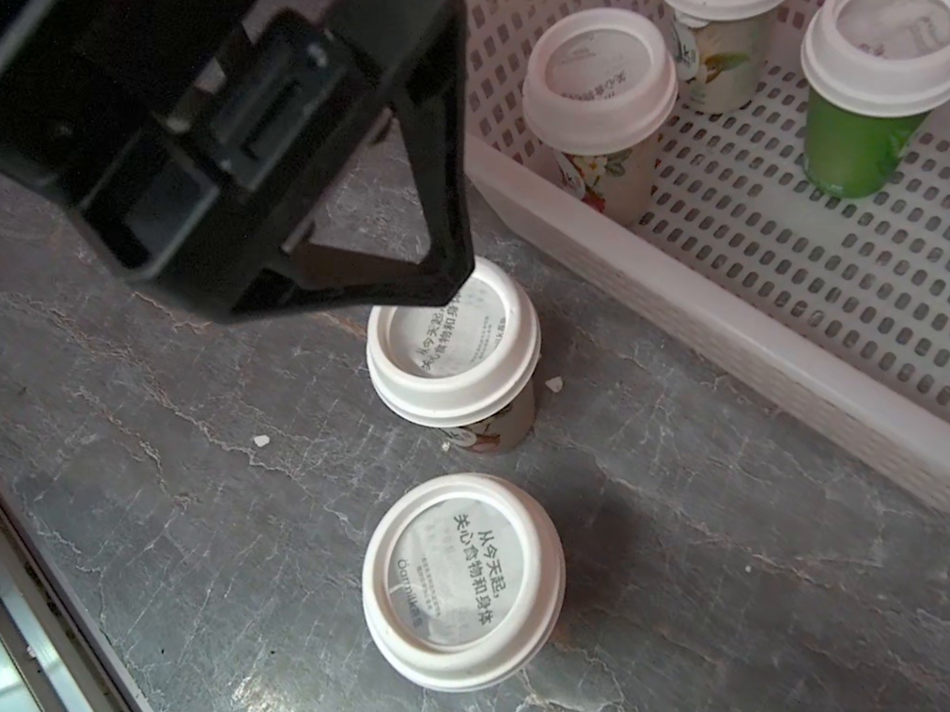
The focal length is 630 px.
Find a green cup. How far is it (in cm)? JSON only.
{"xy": [852, 146], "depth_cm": 30.4}
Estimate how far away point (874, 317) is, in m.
0.312
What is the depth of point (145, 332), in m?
0.374
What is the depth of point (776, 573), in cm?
27.9
